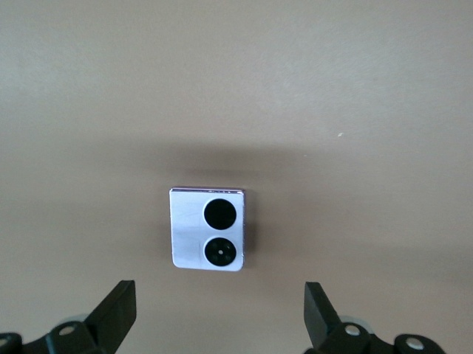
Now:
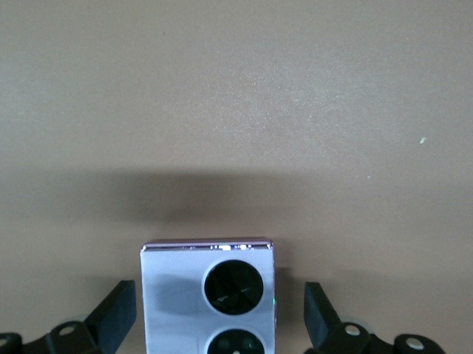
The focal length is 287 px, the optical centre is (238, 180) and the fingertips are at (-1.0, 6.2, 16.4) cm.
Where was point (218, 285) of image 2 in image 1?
[211, 212]
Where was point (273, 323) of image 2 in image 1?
[241, 236]
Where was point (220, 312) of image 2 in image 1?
[212, 227]
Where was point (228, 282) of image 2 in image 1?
[216, 211]
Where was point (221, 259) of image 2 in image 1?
[213, 198]
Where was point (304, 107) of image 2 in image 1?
[267, 101]
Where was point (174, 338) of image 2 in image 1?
[187, 240]
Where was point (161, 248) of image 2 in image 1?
[181, 190]
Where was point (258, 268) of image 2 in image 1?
[233, 204]
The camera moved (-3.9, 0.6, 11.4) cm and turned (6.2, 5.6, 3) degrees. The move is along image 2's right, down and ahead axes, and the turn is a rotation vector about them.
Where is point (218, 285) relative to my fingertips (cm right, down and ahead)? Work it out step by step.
Same point in image 1: (211, 212)
Lens distortion: small
Without the rotation = (211, 212) rotated by (-6.2, -5.6, -3) degrees = (184, 247)
Shift in y = 247 − 285 = -38 px
Pixels from centre = 247 − 180 = 67 px
Depth = (focal length × move down − pixels from centre × move ahead) ÷ shift = (287 × 0.6 − 67 × 11.4) ÷ (-38) = (172.2 − 763.8) ÷ (-38) = -591.6 ÷ (-38) = 15.6 cm
Right of the camera = (x − centre x) × depth ÷ focal length = (218 − 238) × 15.6 ÷ 287 = -1.1 cm
Down from the camera = (y − centre y) × depth ÷ focal length = (285 − 180) × 15.6 ÷ 287 = 5.7 cm
From the fingertips = (right, down, depth) − fingertips = (-1.1, 5.7, 15.6) − (-1.0, 6.2, 16.4) = (-0.1, -0.5, -0.8) cm
Between the fingers? yes
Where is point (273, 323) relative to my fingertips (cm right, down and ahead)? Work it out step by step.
Same point in image 1: (241, 236)
Lens distortion: small
Without the rotation = (241, 236) rotated by (-6.2, -5.6, -3) degrees = (216, 270)
Shift in x = 216 − 273 = -57 px
Pixels from centre = 216 − 238 = -22 px
Depth = (focal length × move right − pixels from centre × move ahead) ÷ shift = (287 × (-3.9) − (-22) × 11.4) ÷ (-57) = (-1119.3 − (-250.8)) ÷ (-57) = -868.5 ÷ (-57) = 15.2 cm
Right of the camera = (x − centre x) × depth ÷ focal length = (273 − 238) × 15.2 ÷ 287 = 1.9 cm
Down from the camera = (y − centre y) × depth ÷ focal length = (323 − 180) × 15.2 ÷ 287 = 7.6 cm
From the fingertips = (right, down, depth) − fingertips = (1.9, 7.6, 15.2) − (-1.0, 6.2, 16.4) = (2.9, 1.4, -1.2) cm
Between the fingers? maybe
